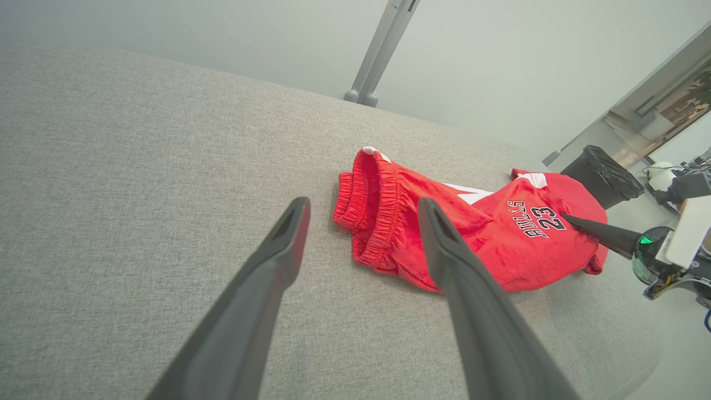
Which is closer to where the photo was taken from, the spot at (387, 349) or the black bin at (603, 176)? Answer: spot at (387, 349)
How far is the spot at (318, 362) from me, looking through this camera (inches)? Answer: 7.9
Compare the spot at (232, 364) with the spot at (248, 31): which one is closer to the camera? Answer: spot at (232, 364)
